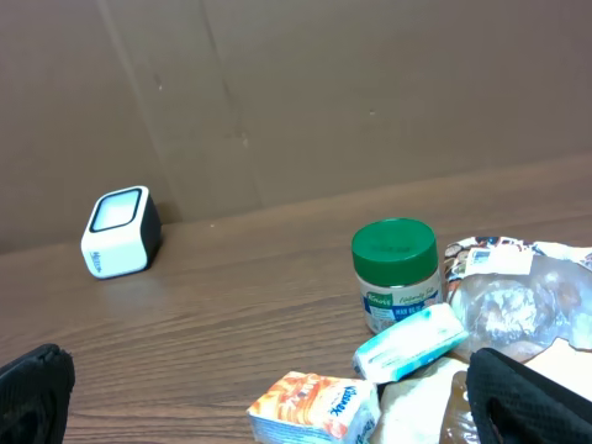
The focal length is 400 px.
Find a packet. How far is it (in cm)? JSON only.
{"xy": [315, 408], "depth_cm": 24.3}
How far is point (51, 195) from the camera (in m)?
0.725
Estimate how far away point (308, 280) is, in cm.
43.9
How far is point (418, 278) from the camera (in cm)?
29.4
